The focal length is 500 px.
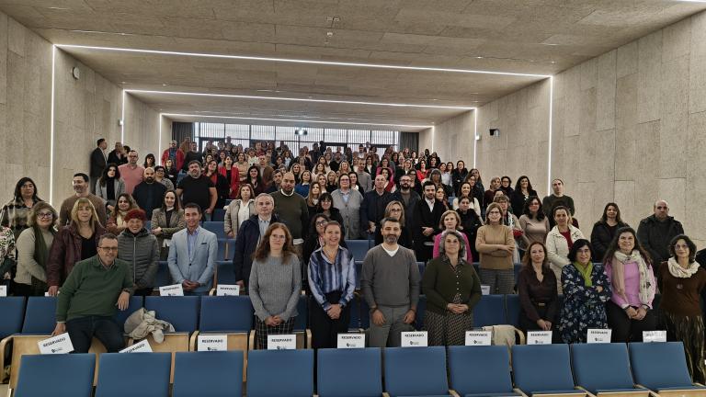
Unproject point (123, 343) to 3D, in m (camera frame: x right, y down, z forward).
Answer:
(-1.72, 1.09, 3.74)

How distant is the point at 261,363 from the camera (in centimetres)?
321

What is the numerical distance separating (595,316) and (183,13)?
5915 mm

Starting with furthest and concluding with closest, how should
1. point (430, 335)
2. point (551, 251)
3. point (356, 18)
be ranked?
point (356, 18), point (551, 251), point (430, 335)

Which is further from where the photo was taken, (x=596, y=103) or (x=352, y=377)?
(x=596, y=103)

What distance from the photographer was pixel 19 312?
399 centimetres

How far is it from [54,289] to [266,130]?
1669cm

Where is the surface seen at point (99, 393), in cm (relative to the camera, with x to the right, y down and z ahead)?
(-153, 118, 300)

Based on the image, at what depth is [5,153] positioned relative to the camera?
6773mm

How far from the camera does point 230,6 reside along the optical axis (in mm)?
6230

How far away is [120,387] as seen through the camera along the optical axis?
3035 millimetres

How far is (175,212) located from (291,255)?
6.33 ft

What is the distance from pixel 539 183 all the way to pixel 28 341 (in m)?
9.15

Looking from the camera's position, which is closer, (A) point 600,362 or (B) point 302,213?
(A) point 600,362

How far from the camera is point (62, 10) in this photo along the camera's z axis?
6527 mm

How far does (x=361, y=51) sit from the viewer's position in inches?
322

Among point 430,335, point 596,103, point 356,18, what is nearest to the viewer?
point 430,335

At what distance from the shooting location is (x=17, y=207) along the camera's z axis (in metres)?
4.69

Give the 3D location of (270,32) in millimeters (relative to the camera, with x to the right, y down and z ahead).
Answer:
(-1199, -2419, 7246)

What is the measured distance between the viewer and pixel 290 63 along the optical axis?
29.8 feet

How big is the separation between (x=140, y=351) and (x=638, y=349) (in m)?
3.49

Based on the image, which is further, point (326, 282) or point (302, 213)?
point (302, 213)

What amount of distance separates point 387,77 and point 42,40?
602 cm
